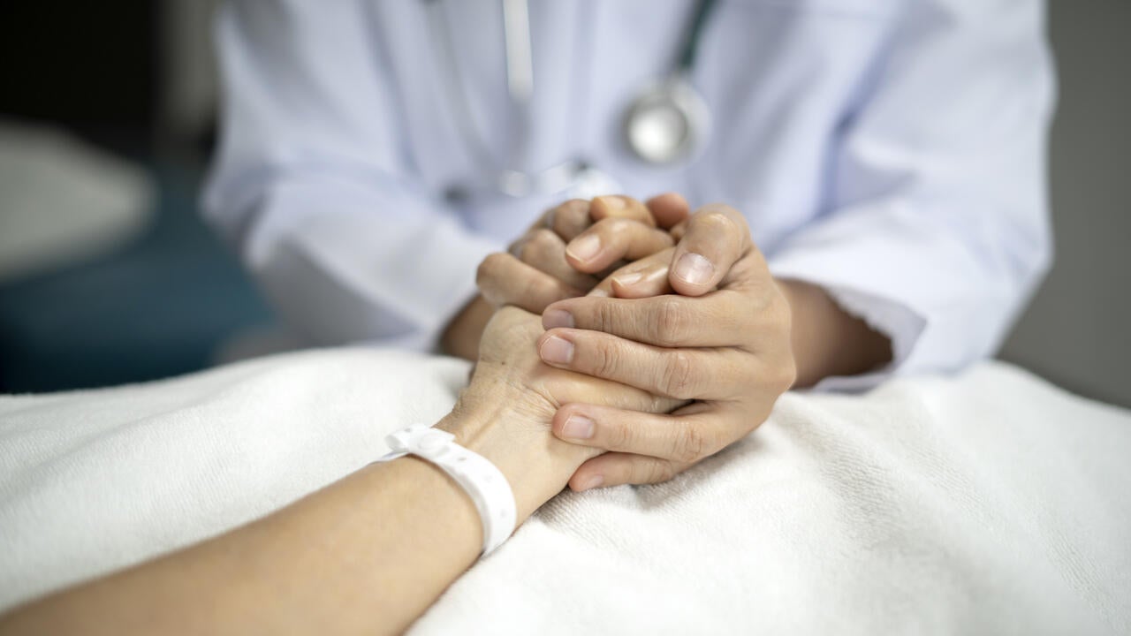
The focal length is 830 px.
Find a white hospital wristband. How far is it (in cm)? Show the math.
Position in the image: (464, 475)
Endpoints: (405, 427), (513, 523)
Span in the image = √((513 - 405)² + (523 - 427)²) = 144 px
Physical span ≈ 6.3 cm
Depth = focal length × physical span / span in the image = 830 × 6.3 / 144 = 36.3 cm
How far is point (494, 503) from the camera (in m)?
0.35
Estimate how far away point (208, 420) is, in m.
0.39
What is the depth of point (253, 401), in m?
0.41
